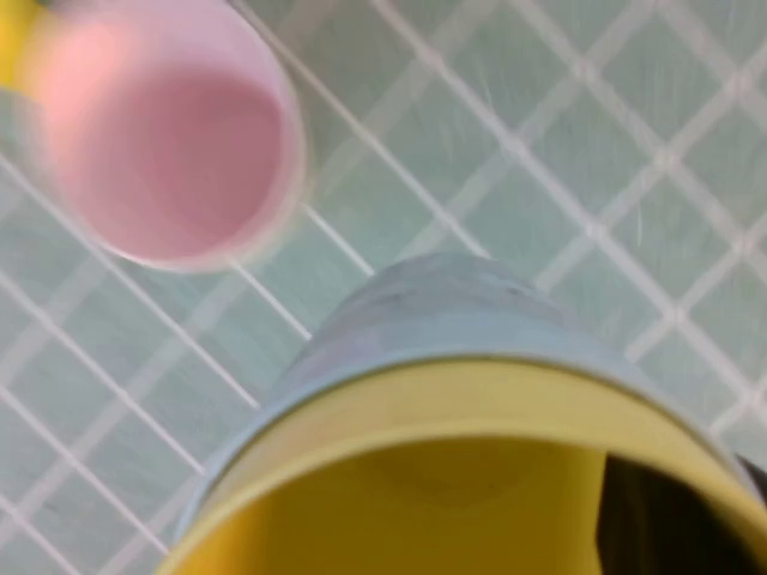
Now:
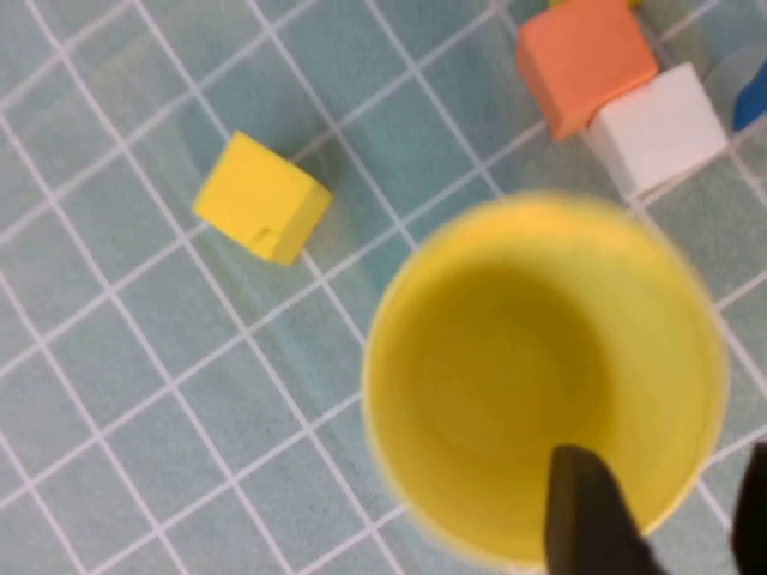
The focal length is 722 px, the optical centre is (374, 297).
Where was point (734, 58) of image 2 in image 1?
out of view
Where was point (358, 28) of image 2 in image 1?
out of view
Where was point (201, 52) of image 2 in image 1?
out of view
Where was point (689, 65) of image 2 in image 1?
out of view
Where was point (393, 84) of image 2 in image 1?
out of view
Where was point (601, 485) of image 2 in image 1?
on the gripper
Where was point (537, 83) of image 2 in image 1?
out of view
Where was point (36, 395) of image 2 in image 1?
out of view
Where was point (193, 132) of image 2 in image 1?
out of view
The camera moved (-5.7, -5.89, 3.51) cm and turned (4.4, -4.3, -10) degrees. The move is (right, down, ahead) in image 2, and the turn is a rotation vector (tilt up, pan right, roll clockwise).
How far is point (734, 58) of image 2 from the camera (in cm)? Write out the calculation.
In image 1: out of view, so can't triangulate
Estimated depth ≈ 28.2 cm
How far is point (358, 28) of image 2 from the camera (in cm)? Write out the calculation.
In image 1: out of view, so can't triangulate
Estimated depth ≈ 30.3 cm
